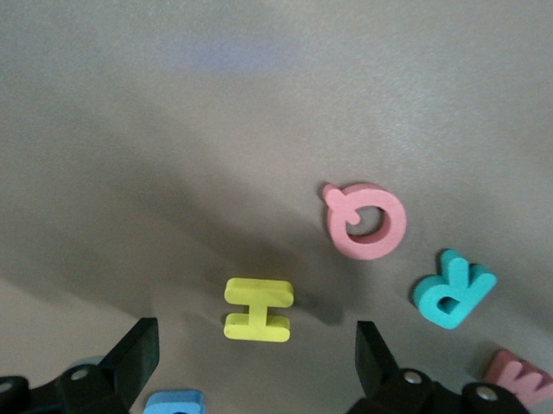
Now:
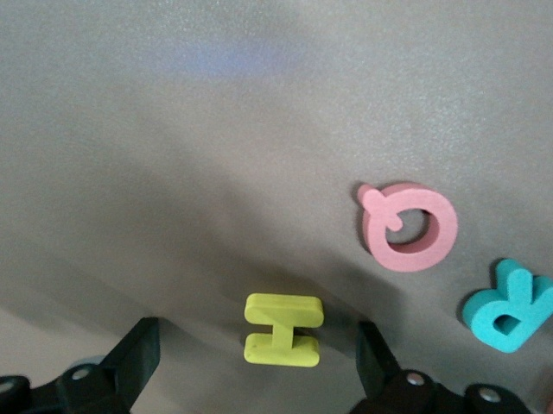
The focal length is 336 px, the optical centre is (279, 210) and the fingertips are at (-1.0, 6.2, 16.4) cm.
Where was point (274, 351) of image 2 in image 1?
[251, 329]
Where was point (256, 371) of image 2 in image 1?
[234, 345]
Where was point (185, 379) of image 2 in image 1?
[170, 352]
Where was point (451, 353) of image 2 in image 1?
[403, 330]
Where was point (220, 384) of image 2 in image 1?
[202, 356]
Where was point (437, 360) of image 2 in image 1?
[392, 336]
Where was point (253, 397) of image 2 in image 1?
[232, 367]
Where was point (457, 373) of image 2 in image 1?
[409, 348]
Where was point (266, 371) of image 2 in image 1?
[243, 345]
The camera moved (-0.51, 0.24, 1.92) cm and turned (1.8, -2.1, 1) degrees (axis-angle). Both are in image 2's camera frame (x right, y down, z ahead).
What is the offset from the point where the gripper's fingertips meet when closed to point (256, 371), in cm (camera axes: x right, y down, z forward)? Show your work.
In image 1: (234, 345)
Lens distortion: small
Corrected for the turn = (234, 345) rotated by (-1.8, 2.1, -1) degrees = (248, 358)
Disparity in y = 358 - 371 = -13 px
Pixels from centre = 358 - 210 = 148 px
Depth = (focal length * move down - pixels from centre * move ahead) / disparity = (336 * 0.24 - 148 * 1.92) / (-13) = (80.64 - 284.16) / (-13) = -203.52 / (-13) = 15.7 cm
Right of the camera = (x - centre x) * depth / focal length = (256 - 279) * 15.7 / 336 = -1.1 cm
Down from the camera = (y - centre y) * depth / focal length = (371 - 210) * 15.7 / 336 = 7.5 cm
From the fingertips = (right, down, depth) - fingertips = (-1.1, 7.5, 15.7) - (-1.0, 6.2, 16.4) = (-0.1, 1.3, -0.7) cm
Is that point where the fingertips would close? maybe
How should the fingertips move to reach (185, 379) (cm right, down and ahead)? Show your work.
In image 1: (170, 352)
Lens distortion: small, but the shift is too small to rely on once the turn is undone
Depth ~ 15.4 cm
Right of the camera = (x - centre x) * depth / focal length = (185 - 279) * 15.4 / 336 = -4.3 cm
Down from the camera = (y - centre y) * depth / focal length = (379 - 210) * 15.4 / 336 = 7.7 cm
From the fingertips = (right, down, depth) - fingertips = (-4.3, 7.7, 15.4) - (-1.0, 6.2, 16.4) = (-3.3, 1.5, -1.0) cm
Is that point where the fingertips would close? maybe
